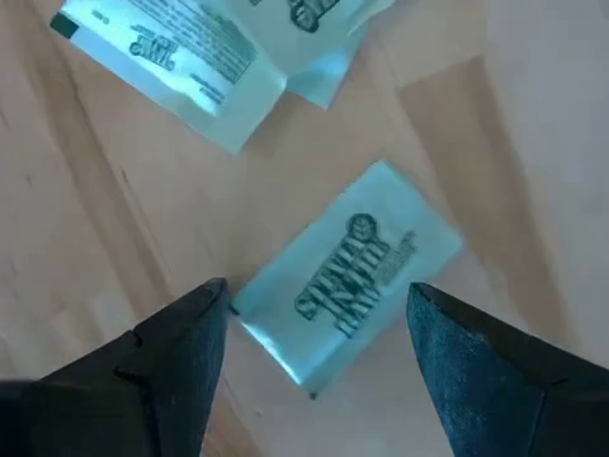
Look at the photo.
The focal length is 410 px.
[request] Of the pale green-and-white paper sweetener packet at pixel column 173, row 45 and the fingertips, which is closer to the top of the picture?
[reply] the pale green-and-white paper sweetener packet at pixel column 173, row 45
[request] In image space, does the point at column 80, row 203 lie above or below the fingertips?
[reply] above
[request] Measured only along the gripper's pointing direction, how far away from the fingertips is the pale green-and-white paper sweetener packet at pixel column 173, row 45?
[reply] 28mm
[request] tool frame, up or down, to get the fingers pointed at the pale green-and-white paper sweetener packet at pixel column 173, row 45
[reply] up
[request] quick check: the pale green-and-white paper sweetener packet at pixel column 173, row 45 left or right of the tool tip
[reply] left
